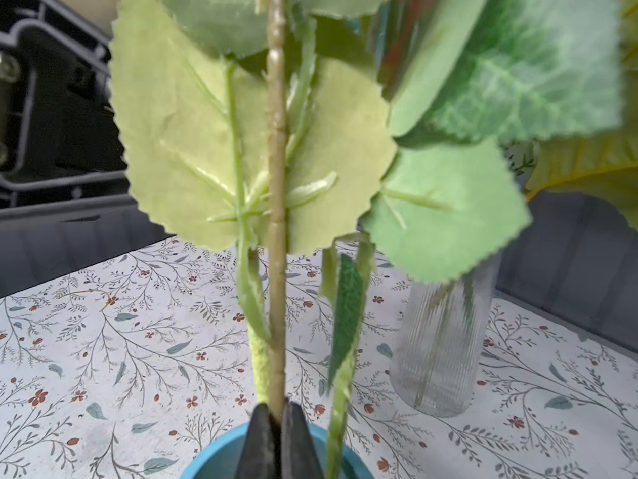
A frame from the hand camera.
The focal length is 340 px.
[INFO] viewer distance to the green stem @ (275,247): 7.9 centimetres.
[INFO] depth reading for the spot at (132,18): 7.3 centimetres.
[INFO] camera-to-spot at (244,230) distance: 8.2 centimetres.
[INFO] the spot at (437,393) vs the spot at (353,119) nearer: The spot at (353,119).
[INFO] the spot at (404,224) depth value: 7.8 centimetres.
